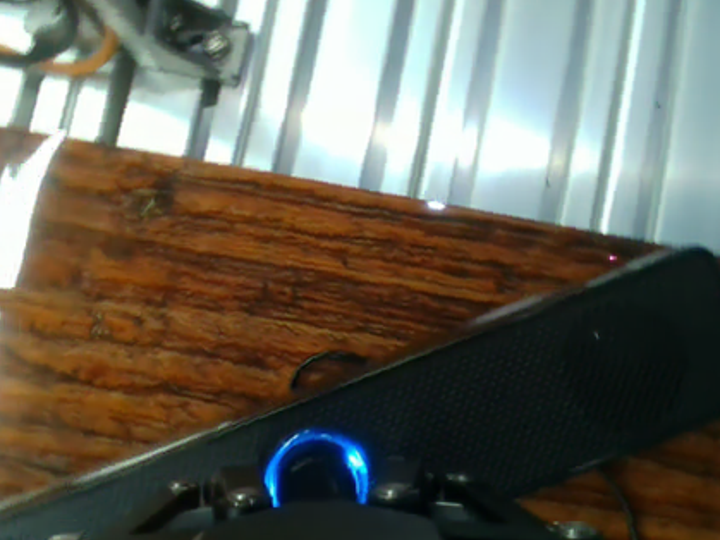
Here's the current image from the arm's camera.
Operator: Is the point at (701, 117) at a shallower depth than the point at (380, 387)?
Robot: no
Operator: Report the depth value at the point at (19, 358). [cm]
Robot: 32.8 cm
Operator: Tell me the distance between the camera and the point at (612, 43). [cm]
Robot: 36.5 cm
